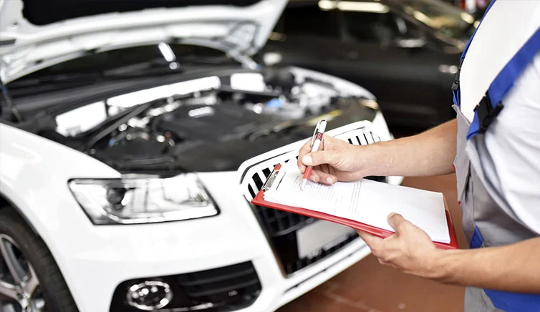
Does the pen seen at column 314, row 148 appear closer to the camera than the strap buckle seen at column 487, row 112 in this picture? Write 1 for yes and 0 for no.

0

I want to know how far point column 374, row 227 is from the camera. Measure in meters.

Around 1.25m.

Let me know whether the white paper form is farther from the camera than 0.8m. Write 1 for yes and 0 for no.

1

